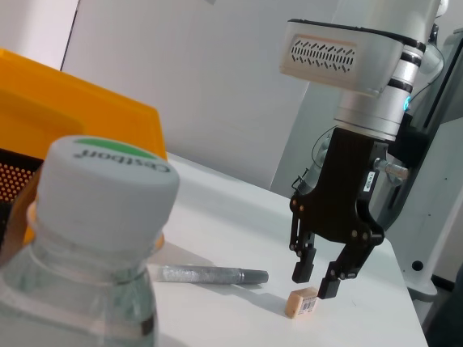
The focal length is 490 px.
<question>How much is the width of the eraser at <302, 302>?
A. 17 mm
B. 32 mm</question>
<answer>B</answer>
